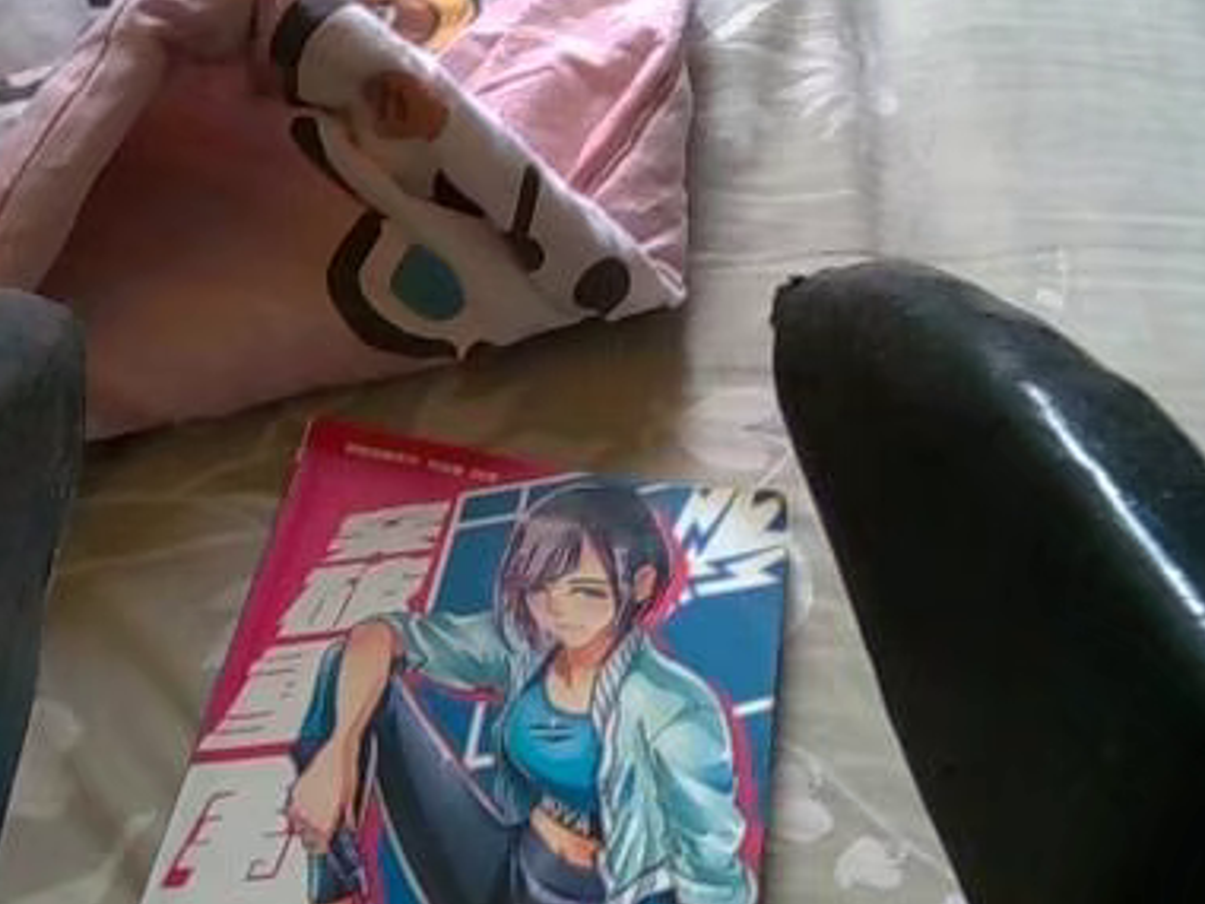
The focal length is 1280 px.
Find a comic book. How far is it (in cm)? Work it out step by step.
Pixel: (467, 838)
Opposite edges: (191, 762), (762, 814)
Apparent size = sqrt((762 - 191)^2 + (814 - 762)^2) = 573 px
True size ≈ 14.8 cm
Depth = focal length * true size / apparent size = 1280 * 14.8 / 573 = 33.1 cm
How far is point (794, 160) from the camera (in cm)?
46.7
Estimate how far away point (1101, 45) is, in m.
0.500
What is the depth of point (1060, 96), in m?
0.484
